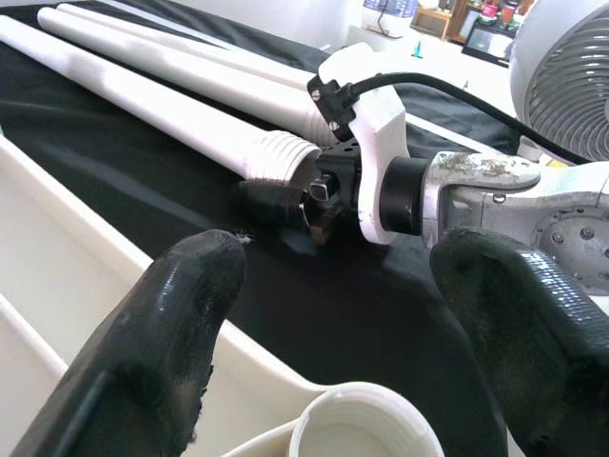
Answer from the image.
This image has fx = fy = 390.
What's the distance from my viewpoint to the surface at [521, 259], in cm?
7.0cm, roughly.
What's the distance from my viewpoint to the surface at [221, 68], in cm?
36.6cm, roughly.
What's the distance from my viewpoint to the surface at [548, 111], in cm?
52.5cm, roughly.
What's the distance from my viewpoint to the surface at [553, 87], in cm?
50.5cm, roughly.
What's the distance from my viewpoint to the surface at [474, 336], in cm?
8.2cm, roughly.
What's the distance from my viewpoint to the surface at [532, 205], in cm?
18.4cm, roughly.
